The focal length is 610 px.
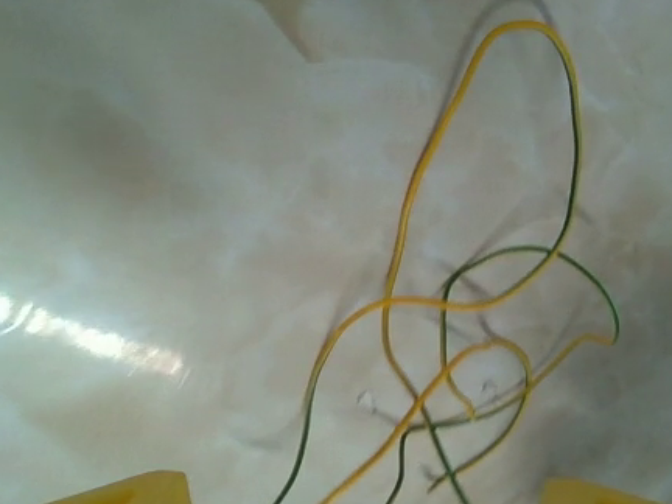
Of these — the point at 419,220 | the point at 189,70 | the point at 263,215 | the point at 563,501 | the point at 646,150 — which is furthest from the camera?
the point at 646,150

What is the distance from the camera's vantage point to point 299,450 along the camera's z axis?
187 millimetres

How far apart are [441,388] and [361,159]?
0.091m

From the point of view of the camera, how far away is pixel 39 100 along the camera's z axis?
0.381ft

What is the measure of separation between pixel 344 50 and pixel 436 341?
0.314 ft

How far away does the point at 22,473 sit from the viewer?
14.9 cm

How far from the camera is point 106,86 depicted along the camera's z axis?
12.0 cm

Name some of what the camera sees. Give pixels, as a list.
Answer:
- cables (472, 316)

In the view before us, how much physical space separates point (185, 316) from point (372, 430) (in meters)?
0.080

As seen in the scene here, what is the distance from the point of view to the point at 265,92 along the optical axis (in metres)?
0.133

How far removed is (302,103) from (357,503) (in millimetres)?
143

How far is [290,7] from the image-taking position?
0.419 feet

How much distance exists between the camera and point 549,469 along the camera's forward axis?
26.1 centimetres

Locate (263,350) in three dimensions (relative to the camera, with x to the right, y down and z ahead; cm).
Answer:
(-1.9, 2.7, 16.4)

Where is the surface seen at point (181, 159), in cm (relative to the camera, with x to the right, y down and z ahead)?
(-3.3, -2.0, 13.2)

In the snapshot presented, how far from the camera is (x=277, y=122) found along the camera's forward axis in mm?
137

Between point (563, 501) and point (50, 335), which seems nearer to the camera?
point (563, 501)

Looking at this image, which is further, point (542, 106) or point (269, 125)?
point (542, 106)
